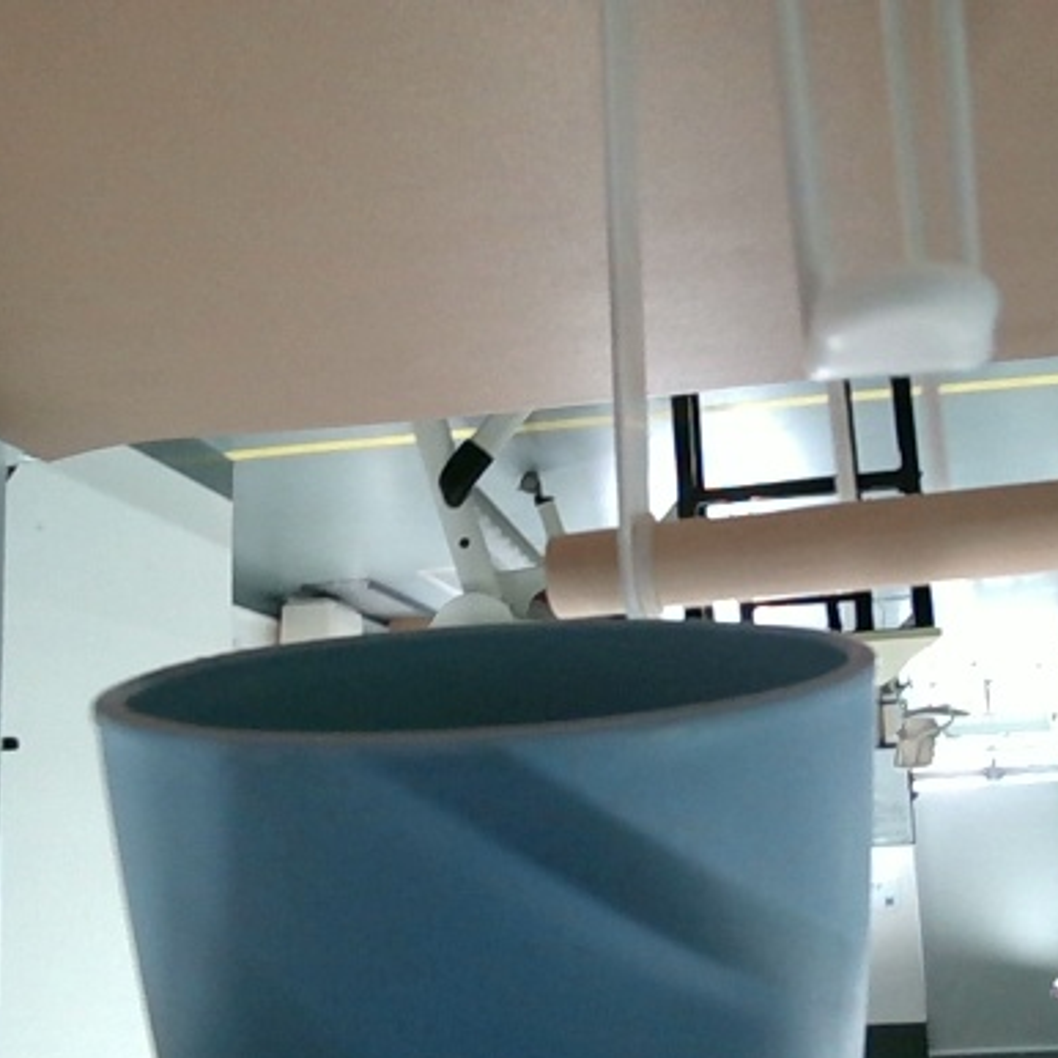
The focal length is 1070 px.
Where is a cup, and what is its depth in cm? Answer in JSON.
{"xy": [497, 903], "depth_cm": 8.0}
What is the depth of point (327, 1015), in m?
0.08
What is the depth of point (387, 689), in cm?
13.9
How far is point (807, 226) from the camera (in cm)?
36.8
